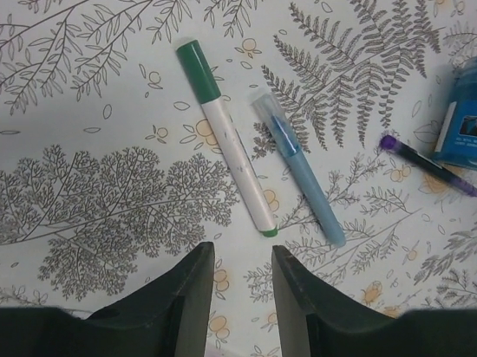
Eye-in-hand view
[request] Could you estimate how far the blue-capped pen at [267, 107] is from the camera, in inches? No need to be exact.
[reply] 8 inches
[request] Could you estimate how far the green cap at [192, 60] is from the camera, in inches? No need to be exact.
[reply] 7 inches
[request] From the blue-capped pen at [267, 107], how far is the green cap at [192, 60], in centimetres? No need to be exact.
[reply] 5 centimetres
